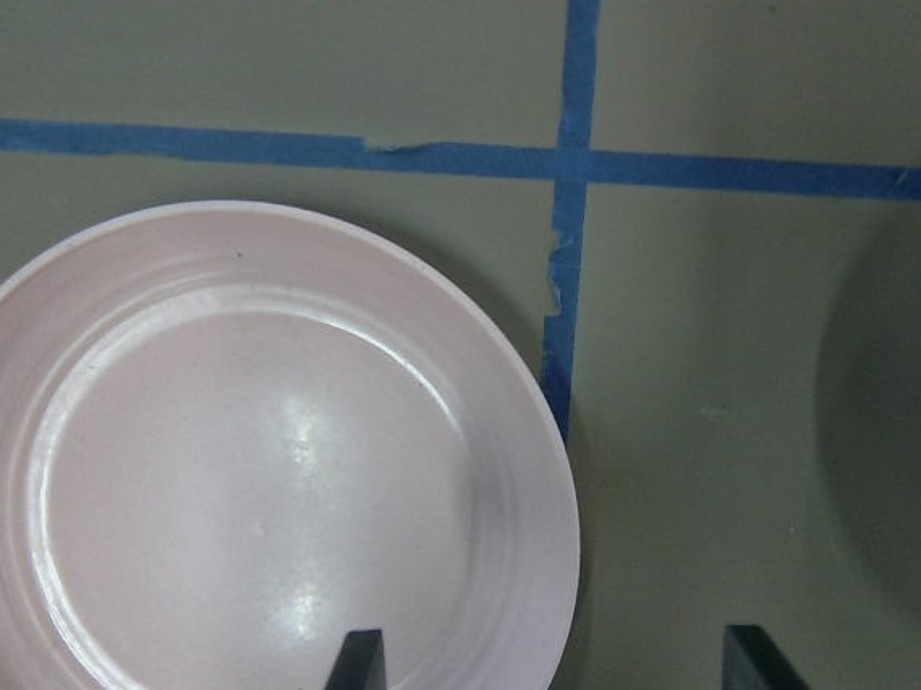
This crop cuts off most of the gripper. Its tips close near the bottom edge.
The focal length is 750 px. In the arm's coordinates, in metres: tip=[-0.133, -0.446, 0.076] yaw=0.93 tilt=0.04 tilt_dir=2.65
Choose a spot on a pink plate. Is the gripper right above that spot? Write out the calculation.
Pink plate: pixel (256, 441)
Going straight down, the gripper lands at: (536, 557)
Error right in the image ≈ -0.090 m
Error up in the image ≈ 0.037 m
Image right, in the arm's axes = (cos(yaw), sin(yaw)) = (cos(0.93), sin(0.93)) = (0.598, 0.802)
Image up, in the arm's axes = (-sin(yaw), cos(yaw)) = (-0.802, 0.598)
Move = error right × image right + error up × image up = -0.090 × (0.598, 0.802) + 0.037 × (-0.802, 0.598) = (-0.083, -0.050) m
Target = tip + move = (-0.133, -0.446) + (-0.083, -0.050) = (-0.216, -0.496) m
Distance to move = √((-0.083)² + (-0.050)²) = 0.097 m
Lined up (within 0.02 m)? 0.097 ≥ 0.02, so no
